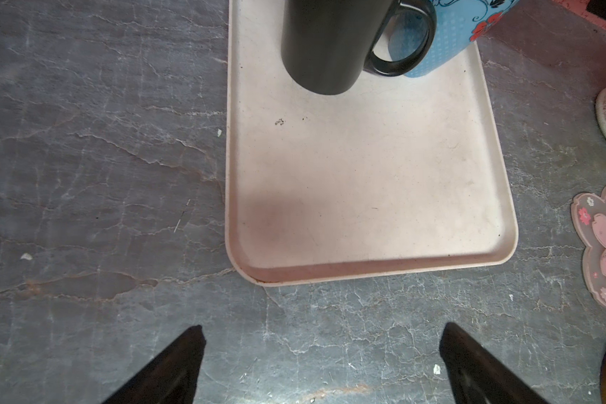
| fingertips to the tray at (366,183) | 148 millimeters |
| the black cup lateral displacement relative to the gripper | 11 millimeters to the right |
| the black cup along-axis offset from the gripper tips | 133 millimeters |
